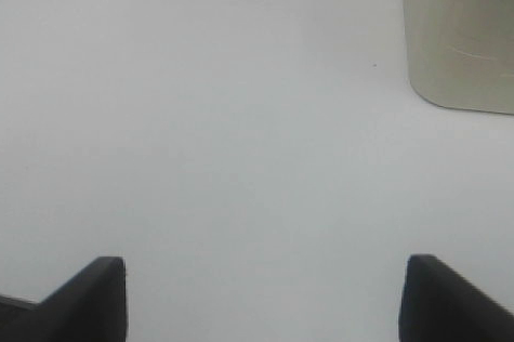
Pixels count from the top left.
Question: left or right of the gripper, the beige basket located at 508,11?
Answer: Right.

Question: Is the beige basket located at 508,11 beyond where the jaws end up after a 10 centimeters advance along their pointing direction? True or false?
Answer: True.

